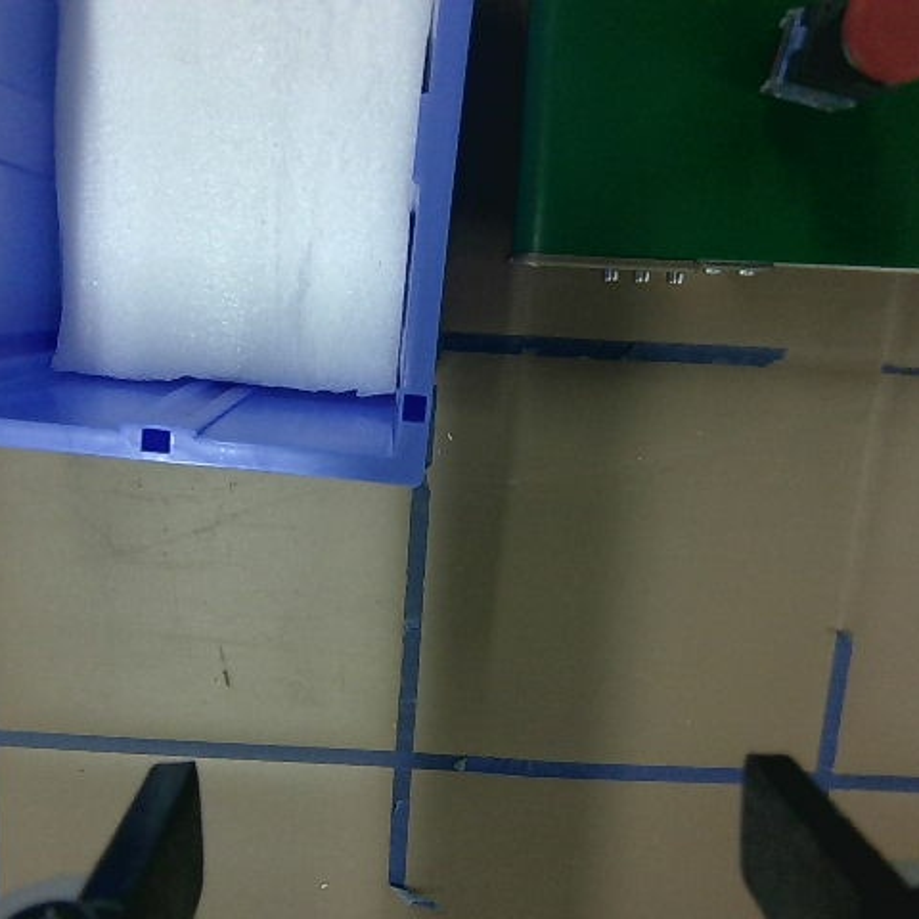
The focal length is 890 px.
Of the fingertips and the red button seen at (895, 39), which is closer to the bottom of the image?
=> The fingertips are closer to the bottom edge than the red button seen at (895, 39).
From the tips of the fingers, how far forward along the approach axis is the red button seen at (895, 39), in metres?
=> The red button seen at (895, 39): 0.16 m.
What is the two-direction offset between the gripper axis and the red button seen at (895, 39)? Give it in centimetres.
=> Move 16 cm right and 18 cm up.
